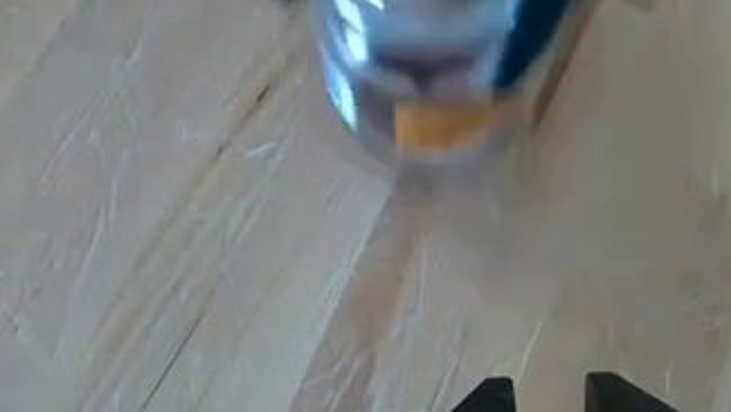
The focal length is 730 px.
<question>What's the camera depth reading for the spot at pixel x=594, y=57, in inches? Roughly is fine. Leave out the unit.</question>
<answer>7</answer>
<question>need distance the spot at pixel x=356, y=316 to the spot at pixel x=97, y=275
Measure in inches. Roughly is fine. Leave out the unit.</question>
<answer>2</answer>
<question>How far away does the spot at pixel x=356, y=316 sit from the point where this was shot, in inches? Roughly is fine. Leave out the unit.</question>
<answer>6</answer>
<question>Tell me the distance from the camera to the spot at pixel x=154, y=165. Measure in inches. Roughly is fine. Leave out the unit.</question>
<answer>7</answer>
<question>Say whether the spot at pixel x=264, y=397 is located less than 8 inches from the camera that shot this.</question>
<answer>Yes</answer>
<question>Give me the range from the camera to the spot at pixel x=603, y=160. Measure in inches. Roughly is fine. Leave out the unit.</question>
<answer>7</answer>
